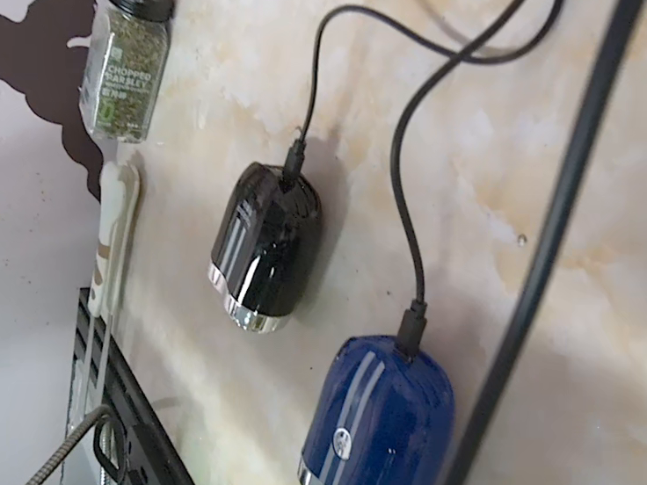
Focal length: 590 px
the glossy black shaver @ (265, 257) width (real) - 1.9 inches
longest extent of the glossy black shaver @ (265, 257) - 2.9 inches
